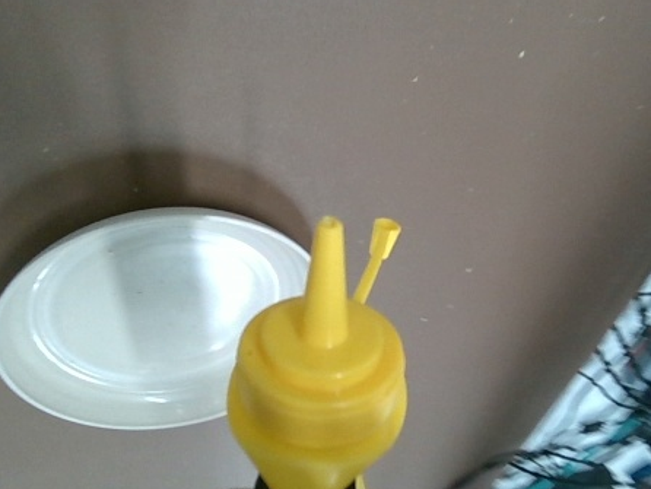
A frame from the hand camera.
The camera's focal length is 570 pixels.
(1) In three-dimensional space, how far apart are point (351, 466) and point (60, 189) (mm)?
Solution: ~229 millimetres
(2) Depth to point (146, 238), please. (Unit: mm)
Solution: ~318 millimetres
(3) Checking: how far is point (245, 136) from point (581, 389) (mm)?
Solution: ~614 millimetres
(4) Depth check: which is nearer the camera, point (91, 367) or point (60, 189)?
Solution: point (60, 189)
